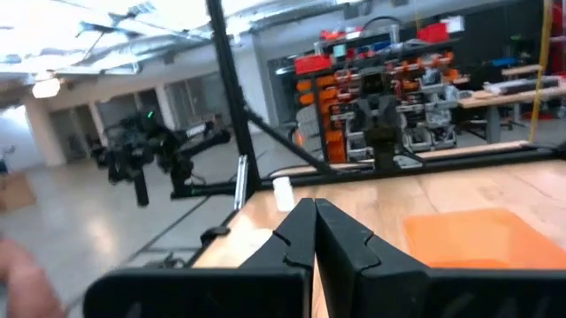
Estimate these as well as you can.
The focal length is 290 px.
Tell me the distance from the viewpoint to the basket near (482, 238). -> Approx. 35.7 centimetres
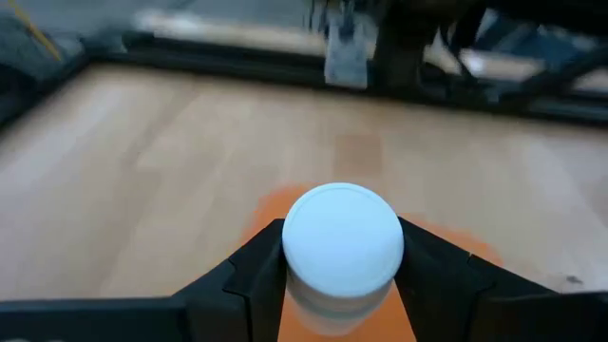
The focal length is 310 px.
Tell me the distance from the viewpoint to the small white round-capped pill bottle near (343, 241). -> Approx. 9.3 centimetres
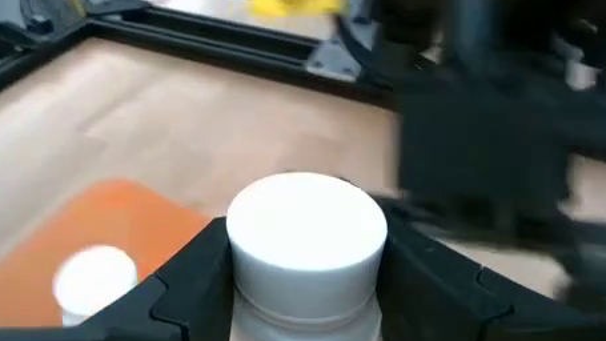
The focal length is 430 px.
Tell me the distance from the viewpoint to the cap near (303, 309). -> Approx. 8.7 centimetres
